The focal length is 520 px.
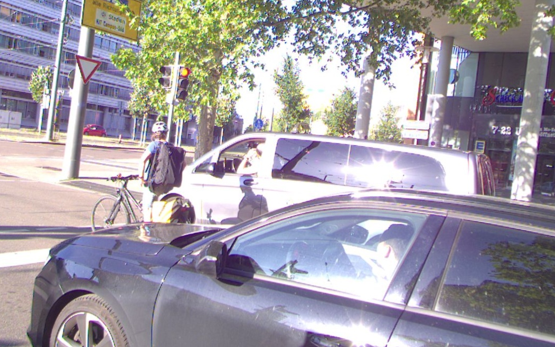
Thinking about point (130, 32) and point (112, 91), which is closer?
point (130, 32)

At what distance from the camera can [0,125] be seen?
4423 cm

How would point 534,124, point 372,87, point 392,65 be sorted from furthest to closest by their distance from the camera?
point 372,87 > point 534,124 > point 392,65

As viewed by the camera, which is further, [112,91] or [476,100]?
[112,91]

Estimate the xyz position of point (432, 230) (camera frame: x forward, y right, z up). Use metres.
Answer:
(2.12, 0.61, -0.21)

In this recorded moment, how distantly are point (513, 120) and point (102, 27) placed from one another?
28295 mm

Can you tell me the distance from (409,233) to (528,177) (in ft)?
77.3

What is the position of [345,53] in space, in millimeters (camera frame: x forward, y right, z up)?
(19255, 2488, 4267)

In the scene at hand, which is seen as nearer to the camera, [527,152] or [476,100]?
[527,152]

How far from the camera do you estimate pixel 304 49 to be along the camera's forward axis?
21566mm

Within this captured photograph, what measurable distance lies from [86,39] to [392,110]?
4425 centimetres

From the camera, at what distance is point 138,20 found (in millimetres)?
15357

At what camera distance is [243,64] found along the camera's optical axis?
15065mm

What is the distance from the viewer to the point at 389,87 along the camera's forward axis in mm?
20145

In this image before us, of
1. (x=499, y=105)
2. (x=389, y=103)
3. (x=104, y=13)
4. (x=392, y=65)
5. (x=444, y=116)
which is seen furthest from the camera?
(x=389, y=103)

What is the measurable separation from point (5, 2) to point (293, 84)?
43.1 metres

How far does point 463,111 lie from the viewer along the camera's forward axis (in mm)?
39476

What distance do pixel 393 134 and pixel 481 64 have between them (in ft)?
50.3

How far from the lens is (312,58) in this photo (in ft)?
68.0

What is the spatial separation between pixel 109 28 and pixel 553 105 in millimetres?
32376

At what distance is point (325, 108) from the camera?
162 ft

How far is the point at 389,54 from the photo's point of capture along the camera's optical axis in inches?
783

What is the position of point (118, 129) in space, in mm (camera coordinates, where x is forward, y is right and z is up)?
(75376, -23668, 6250)
